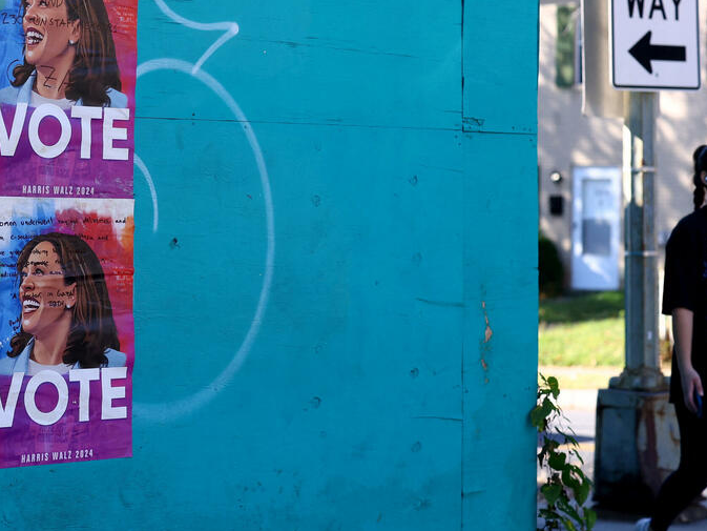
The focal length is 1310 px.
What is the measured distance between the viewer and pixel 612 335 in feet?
65.2

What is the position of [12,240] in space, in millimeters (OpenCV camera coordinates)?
(-1017, -75, 3863)

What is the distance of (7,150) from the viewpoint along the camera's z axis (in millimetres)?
3846

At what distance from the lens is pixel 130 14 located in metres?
4.09

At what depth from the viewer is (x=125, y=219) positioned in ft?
13.4

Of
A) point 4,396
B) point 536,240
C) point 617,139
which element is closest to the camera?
point 4,396

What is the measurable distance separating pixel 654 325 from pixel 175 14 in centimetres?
453

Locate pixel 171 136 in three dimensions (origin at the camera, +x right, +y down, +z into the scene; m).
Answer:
(-0.58, -0.41, 4.17)

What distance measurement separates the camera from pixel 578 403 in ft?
47.7

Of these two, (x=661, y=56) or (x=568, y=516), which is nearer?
(x=568, y=516)

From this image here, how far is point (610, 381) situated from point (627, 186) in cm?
118

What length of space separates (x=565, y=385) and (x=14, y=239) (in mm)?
12385

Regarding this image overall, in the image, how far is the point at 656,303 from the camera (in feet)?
25.3

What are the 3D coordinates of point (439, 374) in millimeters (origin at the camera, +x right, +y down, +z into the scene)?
(312, 397, 4746)

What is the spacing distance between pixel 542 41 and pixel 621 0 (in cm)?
1987

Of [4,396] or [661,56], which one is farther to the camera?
[661,56]

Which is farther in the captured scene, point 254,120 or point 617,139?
point 617,139

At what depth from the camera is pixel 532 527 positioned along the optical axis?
5008 millimetres

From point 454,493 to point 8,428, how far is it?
1.71 m

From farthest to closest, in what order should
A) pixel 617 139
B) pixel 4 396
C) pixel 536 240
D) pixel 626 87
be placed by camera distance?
pixel 617 139 > pixel 626 87 > pixel 536 240 > pixel 4 396

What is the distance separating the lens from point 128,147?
408cm

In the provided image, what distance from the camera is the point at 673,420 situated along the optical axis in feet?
25.3

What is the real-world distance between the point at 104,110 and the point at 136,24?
30 centimetres
